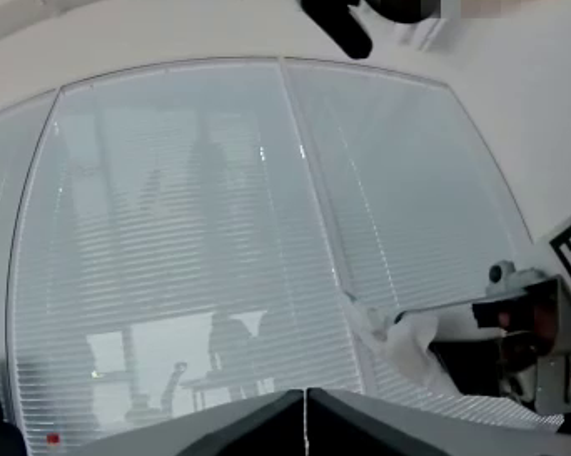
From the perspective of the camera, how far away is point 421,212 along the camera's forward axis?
3.022 feet

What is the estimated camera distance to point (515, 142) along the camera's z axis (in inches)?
42.33

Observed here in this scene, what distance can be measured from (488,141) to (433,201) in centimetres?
76.5

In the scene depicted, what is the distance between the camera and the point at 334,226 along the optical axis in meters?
0.837

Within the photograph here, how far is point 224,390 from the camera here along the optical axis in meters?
0.580

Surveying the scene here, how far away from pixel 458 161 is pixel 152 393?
156.0 cm

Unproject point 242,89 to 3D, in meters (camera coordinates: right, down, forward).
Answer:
(-0.190, -0.615, 1.074)

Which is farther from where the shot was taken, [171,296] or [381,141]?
[381,141]

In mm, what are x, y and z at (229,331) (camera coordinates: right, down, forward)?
(-160, 284, 652)

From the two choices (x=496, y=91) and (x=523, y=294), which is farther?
(x=496, y=91)

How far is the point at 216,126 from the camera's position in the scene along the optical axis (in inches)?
37.83

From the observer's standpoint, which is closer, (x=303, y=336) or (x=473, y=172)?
(x=303, y=336)

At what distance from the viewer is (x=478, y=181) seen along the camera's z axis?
1.074 m

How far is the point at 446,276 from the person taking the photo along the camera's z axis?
81.5 cm

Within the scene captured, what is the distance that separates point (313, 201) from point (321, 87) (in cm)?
65.0

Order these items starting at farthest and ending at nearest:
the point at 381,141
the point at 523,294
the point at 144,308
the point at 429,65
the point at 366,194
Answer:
the point at 429,65 → the point at 381,141 → the point at 366,194 → the point at 144,308 → the point at 523,294

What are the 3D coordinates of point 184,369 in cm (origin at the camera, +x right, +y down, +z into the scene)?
(-28.3, 37.5, 59.1)

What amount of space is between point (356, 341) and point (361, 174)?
61.9 cm

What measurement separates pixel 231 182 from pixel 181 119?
376 mm

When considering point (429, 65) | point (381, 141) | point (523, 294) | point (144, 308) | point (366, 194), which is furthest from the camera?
point (429, 65)

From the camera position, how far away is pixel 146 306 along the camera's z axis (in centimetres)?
65.2

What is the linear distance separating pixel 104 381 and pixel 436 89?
2.116 m

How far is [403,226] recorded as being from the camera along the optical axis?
88.0cm
